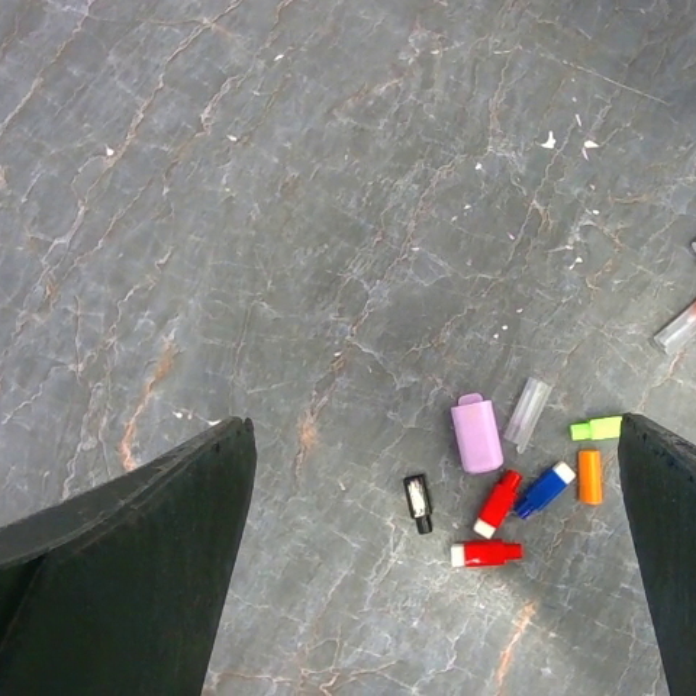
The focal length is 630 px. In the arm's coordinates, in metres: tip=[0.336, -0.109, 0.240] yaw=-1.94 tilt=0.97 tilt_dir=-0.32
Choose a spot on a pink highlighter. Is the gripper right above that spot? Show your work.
Pink highlighter: pixel (476, 431)
Where the gripper would land: (463, 414)
Gap right in the picture ≈ 0.007 m
Gap up in the picture ≈ -0.010 m
Picture right, in the arm's axes = (cos(yaw), sin(yaw)) = (cos(-1.94), sin(-1.94)) = (-0.361, -0.933)
Picture up, in the arm's axes = (-sin(yaw), cos(yaw)) = (0.933, -0.361)
Move = gap right × picture right + gap up × picture up = 0.007 × (-0.361, -0.933) + (-0.010) × (0.933, -0.361) = (-0.012, -0.003) m
New position = tip + move = (0.336, -0.109) + (-0.012, -0.003) = (0.324, -0.112) m
Distance to move = √((-0.012)² + (-0.003)²) = 0.012 m
Lined up (within 0.02 m)? 0.012 < 0.02, so yes
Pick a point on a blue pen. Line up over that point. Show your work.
Blue pen: pixel (557, 477)
Where the gripper would land: (463, 414)
Gap right in the picture ≈ 0.053 m
Gap up in the picture ≈ -0.037 m
Picture right, in the arm's axes = (cos(yaw), sin(yaw)) = (cos(-1.94), sin(-1.94)) = (-0.361, -0.933)
Picture up, in the arm's axes = (-sin(yaw), cos(yaw)) = (0.933, -0.361)
Move = gap right × picture right + gap up × picture up = 0.053 × (-0.361, -0.933) + (-0.037) × (0.933, -0.361) = (-0.054, -0.036) m
New position = tip + move = (0.336, -0.109) + (-0.054, -0.036) = (0.282, -0.145) m
Distance to move = √((-0.054)² + (-0.036)²) = 0.065 m
Lined up already (within 0.02 m)? 0.065 ≥ 0.02, so no
